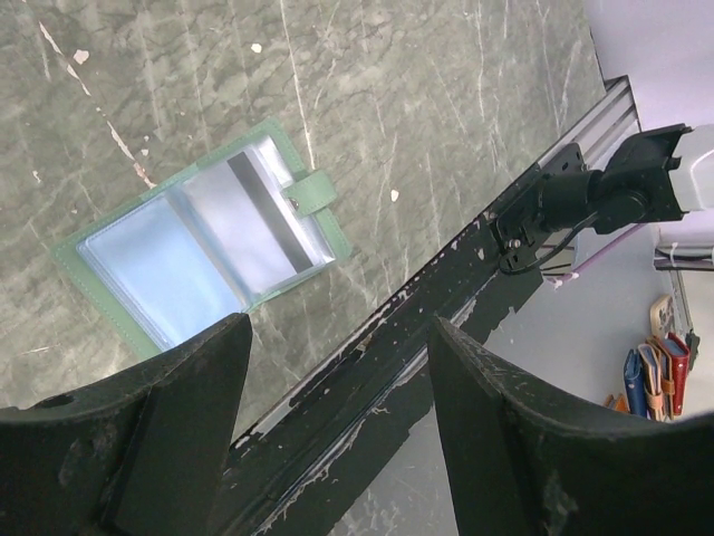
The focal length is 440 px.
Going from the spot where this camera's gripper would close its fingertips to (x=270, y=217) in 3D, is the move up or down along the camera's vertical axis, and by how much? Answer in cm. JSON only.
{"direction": "up", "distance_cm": 5.3}

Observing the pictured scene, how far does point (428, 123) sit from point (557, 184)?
172 millimetres

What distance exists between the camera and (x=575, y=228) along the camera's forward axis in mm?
473

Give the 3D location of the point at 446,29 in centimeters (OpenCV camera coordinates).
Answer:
(8.8, -23.4, 42.1)

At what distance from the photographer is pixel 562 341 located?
1.811ft

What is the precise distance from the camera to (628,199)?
0.399 m

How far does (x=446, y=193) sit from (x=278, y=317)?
0.209 meters

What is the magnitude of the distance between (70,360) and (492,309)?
1.238 ft

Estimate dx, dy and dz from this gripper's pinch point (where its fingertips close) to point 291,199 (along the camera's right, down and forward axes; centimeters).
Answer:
(-4.2, -6.4, 12.7)

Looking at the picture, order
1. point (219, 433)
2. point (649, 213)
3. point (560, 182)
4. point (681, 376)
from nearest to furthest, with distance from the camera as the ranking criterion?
point (219, 433)
point (649, 213)
point (560, 182)
point (681, 376)

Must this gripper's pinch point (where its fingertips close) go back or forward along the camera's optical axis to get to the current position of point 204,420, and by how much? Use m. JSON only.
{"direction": "back", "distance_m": 0.048}

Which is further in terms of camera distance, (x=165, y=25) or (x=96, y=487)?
(x=165, y=25)

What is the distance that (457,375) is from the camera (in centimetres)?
9.7

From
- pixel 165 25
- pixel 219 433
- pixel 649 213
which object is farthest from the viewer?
pixel 649 213

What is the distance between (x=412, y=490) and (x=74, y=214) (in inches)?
13.92

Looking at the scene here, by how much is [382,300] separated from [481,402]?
297 mm

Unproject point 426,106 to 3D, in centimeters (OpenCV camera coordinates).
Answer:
(6.6, -15.4, 40.8)

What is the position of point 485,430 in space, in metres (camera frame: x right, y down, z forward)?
(0.020, 0.024, 0.066)

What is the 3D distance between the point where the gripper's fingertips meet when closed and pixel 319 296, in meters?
0.200

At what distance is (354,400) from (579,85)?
1.648 ft

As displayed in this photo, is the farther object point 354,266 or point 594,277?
point 594,277

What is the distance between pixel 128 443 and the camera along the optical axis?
67 millimetres

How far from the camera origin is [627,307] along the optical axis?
66.2 centimetres

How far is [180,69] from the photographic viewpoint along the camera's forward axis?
0.280 meters

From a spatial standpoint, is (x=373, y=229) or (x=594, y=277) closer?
(x=373, y=229)

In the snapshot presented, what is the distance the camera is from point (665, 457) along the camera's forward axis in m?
0.035

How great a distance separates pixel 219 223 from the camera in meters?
0.279
